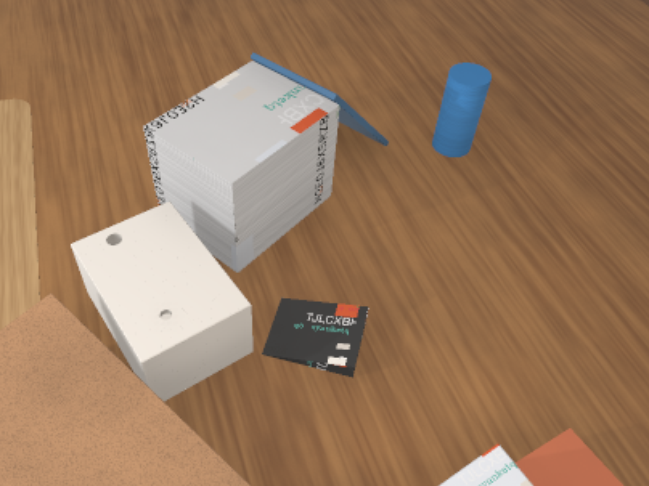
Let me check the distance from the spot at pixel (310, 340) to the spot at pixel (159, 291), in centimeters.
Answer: 9.4
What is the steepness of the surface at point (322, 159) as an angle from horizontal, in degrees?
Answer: 90
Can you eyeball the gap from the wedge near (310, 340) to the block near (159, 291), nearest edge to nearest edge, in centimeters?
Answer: 0.5
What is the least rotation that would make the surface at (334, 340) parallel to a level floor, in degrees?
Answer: 12
